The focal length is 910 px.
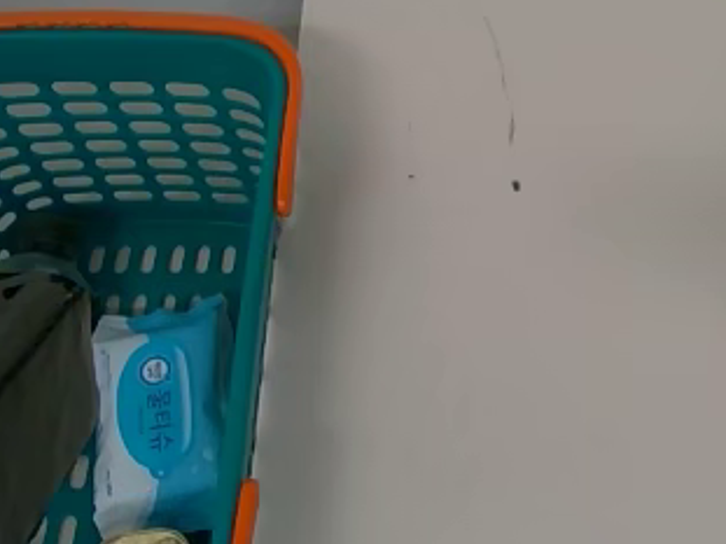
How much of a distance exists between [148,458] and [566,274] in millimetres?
262

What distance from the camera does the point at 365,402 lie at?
0.46 meters

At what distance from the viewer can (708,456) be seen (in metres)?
0.42

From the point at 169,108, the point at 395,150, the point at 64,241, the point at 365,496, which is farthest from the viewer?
the point at 64,241

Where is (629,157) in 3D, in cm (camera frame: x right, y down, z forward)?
(14.9, -6.4, 49.3)

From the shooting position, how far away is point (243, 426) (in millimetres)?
395

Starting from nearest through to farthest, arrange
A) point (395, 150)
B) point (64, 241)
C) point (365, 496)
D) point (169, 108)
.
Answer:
point (365, 496)
point (395, 150)
point (169, 108)
point (64, 241)

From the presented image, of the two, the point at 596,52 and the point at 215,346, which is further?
the point at 215,346

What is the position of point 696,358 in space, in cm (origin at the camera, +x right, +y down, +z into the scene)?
(16.8, 4.4, 44.4)

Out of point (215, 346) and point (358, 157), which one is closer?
point (358, 157)

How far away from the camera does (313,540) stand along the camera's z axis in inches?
17.08

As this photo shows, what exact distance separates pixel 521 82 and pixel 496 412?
19.5 centimetres

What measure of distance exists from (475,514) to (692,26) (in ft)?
1.03

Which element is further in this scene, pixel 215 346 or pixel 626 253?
pixel 215 346

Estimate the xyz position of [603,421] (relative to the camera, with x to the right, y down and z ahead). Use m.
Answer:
(0.117, 0.073, 0.438)

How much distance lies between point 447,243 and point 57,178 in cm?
29.4

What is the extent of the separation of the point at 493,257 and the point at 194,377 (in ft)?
0.66

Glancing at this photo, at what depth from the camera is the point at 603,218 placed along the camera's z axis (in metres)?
0.48

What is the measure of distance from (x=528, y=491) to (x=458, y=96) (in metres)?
0.23

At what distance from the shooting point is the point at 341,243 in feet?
1.62

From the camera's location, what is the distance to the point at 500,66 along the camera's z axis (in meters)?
0.53

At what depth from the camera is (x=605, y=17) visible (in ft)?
1.75

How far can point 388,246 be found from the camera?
19.24 inches
